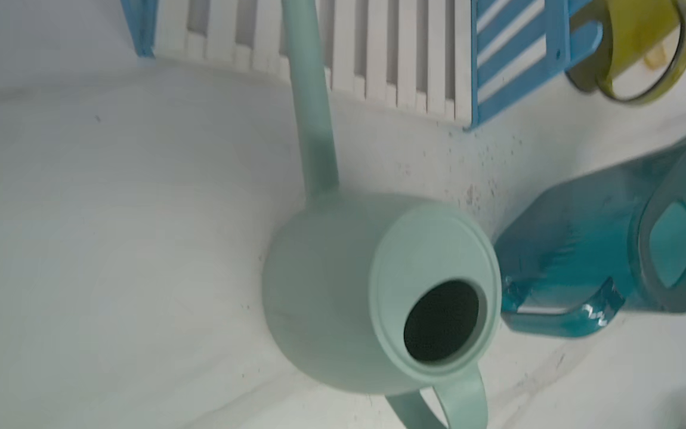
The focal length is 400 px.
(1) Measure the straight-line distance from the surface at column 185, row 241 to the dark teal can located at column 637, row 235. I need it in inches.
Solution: 13 in
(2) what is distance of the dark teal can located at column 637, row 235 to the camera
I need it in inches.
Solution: 9 in
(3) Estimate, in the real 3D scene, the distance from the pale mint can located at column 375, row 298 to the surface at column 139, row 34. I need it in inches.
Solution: 9 in
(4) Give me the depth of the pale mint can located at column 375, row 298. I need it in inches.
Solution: 7 in
